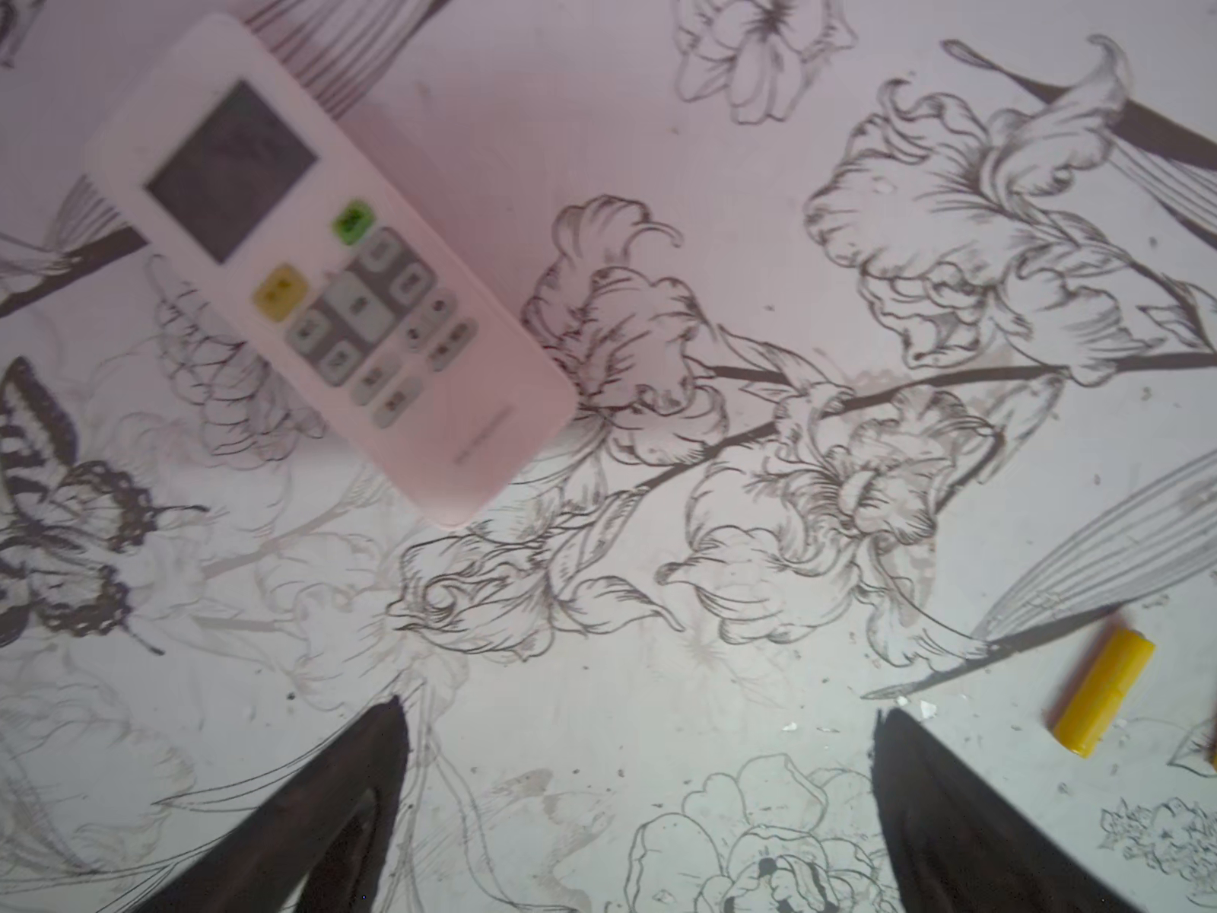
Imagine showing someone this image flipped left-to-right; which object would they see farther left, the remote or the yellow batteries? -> the yellow batteries
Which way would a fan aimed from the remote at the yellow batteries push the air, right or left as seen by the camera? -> right
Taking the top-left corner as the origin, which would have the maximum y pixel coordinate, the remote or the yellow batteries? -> the yellow batteries
